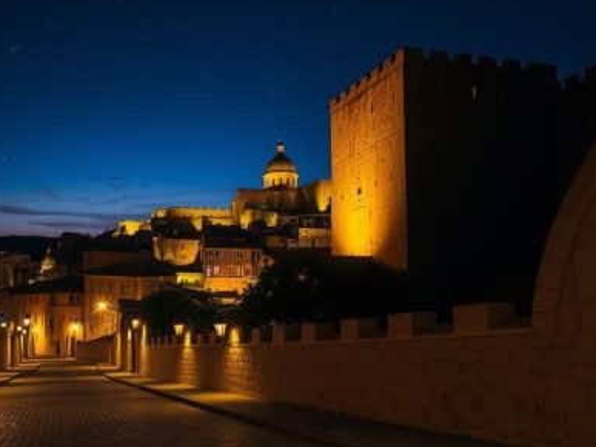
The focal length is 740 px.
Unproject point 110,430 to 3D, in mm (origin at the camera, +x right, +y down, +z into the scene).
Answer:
(-3288, 3631, 12657)

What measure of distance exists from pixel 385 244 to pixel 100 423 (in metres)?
40.9

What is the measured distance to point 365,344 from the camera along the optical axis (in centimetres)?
1361

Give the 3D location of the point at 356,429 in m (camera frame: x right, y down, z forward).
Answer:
(0.94, 3.33, 12.03)

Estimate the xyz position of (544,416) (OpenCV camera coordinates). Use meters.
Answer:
(2.94, 2.33, 9.13)

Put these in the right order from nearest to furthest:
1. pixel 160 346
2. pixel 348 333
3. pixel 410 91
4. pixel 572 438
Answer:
pixel 572 438
pixel 348 333
pixel 160 346
pixel 410 91

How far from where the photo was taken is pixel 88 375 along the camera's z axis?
38.6 metres

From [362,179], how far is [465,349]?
1836 inches

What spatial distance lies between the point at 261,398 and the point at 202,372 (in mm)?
7261

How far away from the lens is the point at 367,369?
13655mm

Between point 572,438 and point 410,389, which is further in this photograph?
point 410,389

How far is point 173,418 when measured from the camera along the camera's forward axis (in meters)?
15.0

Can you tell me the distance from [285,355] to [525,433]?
8.95 metres

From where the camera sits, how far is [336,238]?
61.5 m

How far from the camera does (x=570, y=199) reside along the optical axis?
29.4 feet

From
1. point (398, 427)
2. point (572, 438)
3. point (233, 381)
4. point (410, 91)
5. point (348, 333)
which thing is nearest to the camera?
point (572, 438)

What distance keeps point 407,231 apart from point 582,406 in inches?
1678

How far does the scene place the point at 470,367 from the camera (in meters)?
10.5

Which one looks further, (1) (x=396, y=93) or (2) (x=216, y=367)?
(1) (x=396, y=93)

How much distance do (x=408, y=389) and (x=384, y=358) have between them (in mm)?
928

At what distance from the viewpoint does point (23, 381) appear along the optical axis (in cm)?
3159

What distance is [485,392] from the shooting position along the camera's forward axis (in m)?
10.2

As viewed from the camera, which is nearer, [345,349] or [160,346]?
[345,349]
